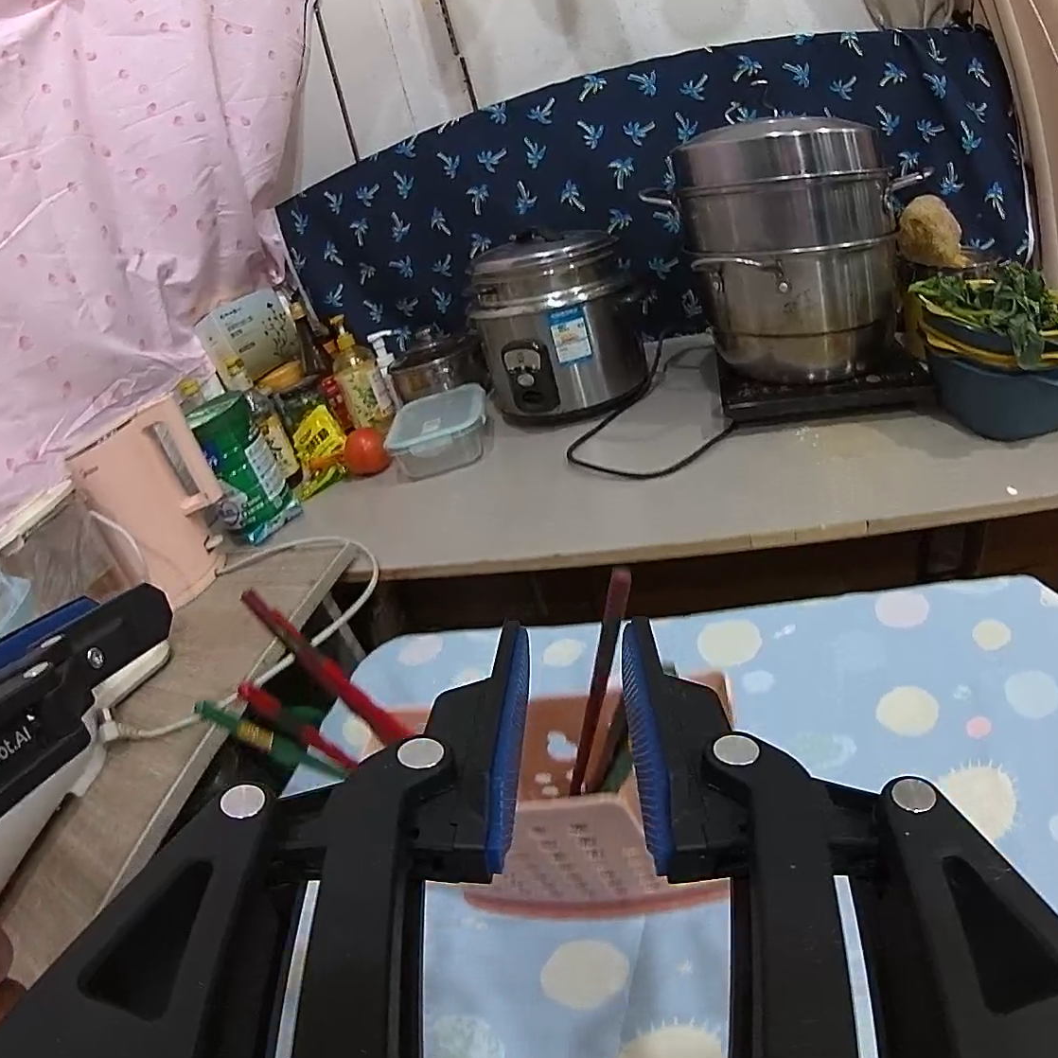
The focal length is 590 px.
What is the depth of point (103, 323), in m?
0.653
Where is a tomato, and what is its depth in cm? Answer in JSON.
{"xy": [367, 455], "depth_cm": 87.0}
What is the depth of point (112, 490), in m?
0.537
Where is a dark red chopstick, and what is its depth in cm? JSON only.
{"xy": [325, 673], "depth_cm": 27.1}
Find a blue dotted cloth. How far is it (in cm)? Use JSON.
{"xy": [972, 686], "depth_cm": 34.4}
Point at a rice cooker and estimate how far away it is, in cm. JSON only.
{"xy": [551, 302], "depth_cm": 76.6}
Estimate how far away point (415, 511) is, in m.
0.744
